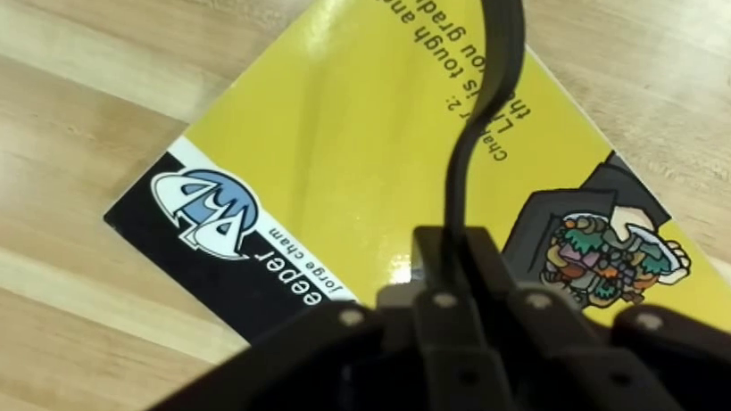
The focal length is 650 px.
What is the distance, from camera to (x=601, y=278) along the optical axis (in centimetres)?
29.3

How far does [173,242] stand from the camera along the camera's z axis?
0.304m

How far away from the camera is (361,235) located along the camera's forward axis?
0.294 meters

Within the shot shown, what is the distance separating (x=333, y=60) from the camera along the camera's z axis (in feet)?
0.853

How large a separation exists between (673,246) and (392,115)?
13.2 centimetres

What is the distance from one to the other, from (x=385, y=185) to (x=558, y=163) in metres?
0.072

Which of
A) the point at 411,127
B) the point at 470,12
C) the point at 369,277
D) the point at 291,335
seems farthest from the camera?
the point at 369,277

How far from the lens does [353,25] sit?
0.830 feet

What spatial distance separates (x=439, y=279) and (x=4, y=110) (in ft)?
0.818

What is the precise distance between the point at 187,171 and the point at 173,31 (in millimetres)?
60

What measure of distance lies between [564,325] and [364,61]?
16.4 centimetres

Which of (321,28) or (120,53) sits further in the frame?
(120,53)

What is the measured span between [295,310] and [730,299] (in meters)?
0.195

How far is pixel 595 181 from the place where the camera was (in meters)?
0.273

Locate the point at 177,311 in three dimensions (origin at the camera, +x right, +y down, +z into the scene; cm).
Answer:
(-9.9, 5.6, 34.2)

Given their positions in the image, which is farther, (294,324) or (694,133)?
(694,133)

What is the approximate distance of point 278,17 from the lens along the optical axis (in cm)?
26.6

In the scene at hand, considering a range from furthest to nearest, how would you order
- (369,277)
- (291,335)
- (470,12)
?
1. (369,277)
2. (470,12)
3. (291,335)

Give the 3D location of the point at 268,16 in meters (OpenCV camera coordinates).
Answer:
(-0.040, -0.078, 0.266)

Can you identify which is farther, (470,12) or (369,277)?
(369,277)

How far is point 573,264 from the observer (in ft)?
0.954

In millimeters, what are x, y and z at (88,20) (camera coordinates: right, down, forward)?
(-118, -79, 274)

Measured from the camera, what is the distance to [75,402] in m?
0.381
